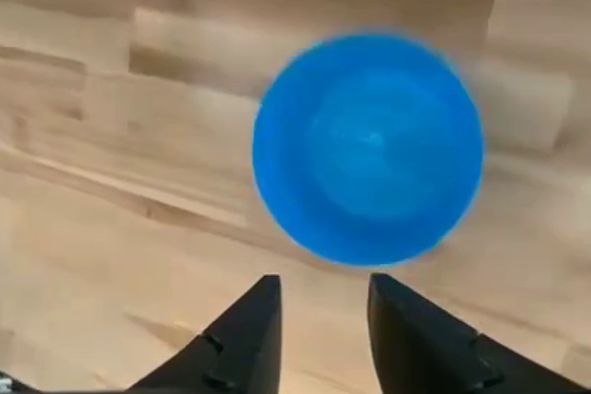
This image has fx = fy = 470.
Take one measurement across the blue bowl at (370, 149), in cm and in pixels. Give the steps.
Actual span ≈ 12.2 cm
Edges: (368, 33), (368, 266)
Apparent span = 266 − 33 = 233 px
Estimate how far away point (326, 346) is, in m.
0.331
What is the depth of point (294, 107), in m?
0.272
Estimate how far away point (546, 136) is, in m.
0.250
